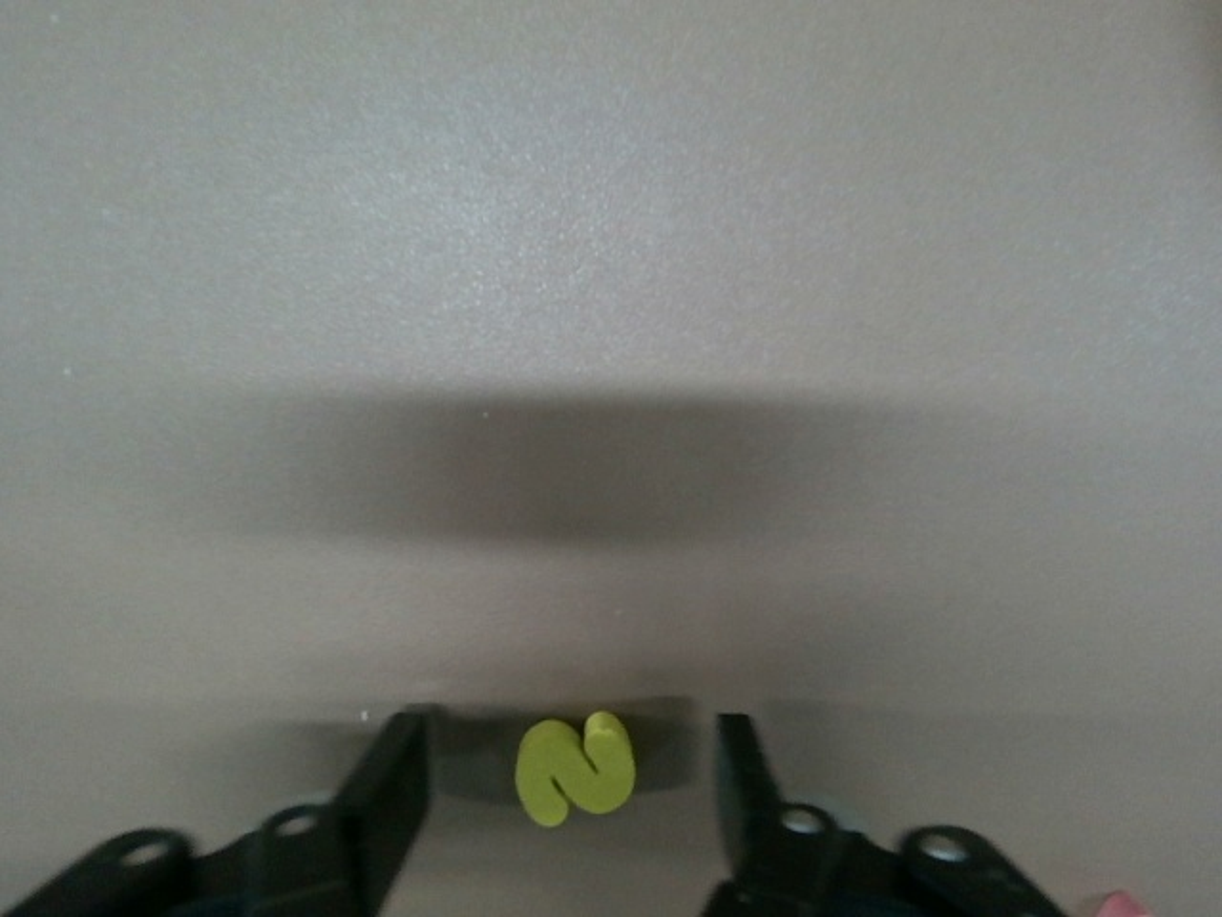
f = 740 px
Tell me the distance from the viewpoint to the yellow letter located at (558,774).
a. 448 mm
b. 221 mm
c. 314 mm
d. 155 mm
d. 155 mm
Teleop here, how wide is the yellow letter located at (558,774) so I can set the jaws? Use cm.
2.4 cm
